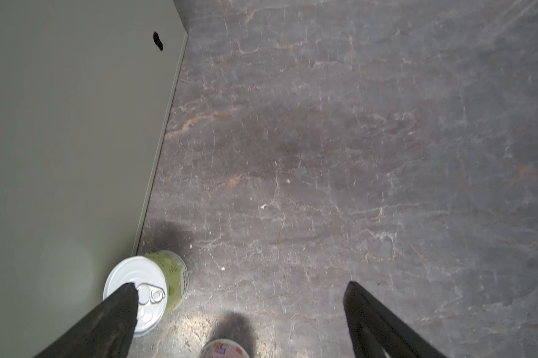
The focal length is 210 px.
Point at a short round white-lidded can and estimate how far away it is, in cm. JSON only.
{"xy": [137, 269], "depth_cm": 23.5}
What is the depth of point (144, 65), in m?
0.264
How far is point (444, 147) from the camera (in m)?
0.277
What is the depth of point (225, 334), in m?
0.265
